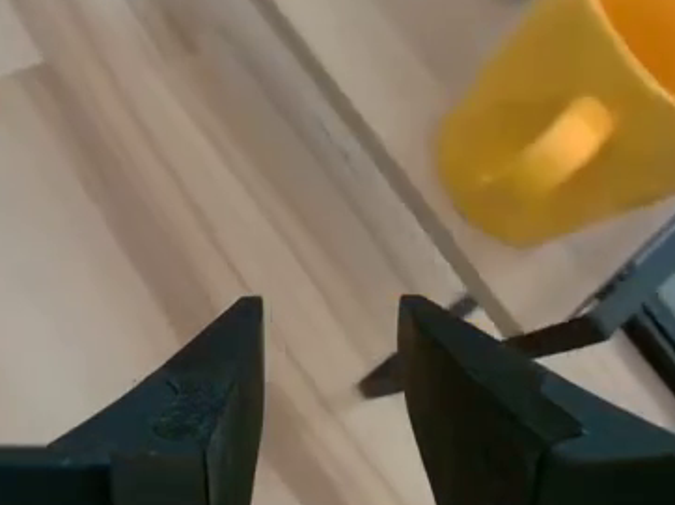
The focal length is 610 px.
fingers -> the orange mug located at (x=631, y=81): lateral, vertical, depth?
=> right by 3.4 in; up by 1.2 in; forward by 2.8 in
